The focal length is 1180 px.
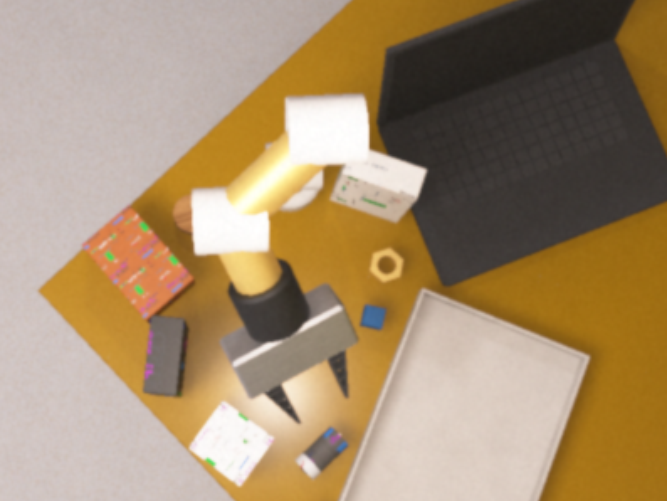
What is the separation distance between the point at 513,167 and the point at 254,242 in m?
0.60

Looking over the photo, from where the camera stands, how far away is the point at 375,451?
1494mm

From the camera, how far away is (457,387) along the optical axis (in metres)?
1.51

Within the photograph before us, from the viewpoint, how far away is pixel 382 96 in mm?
1458

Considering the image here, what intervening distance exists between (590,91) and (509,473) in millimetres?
506

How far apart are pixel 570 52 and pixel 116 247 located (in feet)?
2.11

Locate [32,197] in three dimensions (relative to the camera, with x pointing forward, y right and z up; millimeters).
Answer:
(2361, -607, 107)

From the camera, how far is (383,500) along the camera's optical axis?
58.53 inches

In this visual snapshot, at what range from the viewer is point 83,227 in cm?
236.2

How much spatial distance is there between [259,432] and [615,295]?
51.2 centimetres

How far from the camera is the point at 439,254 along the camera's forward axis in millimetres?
1527

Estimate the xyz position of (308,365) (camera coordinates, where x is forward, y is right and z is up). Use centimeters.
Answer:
(113.4, -2.4, -11.0)

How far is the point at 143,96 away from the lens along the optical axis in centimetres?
241.0

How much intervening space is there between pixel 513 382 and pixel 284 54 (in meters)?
1.14

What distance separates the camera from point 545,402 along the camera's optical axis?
1.52 meters

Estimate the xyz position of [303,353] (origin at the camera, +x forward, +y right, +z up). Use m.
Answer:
(1.125, -0.029, -0.098)

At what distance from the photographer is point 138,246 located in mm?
1443
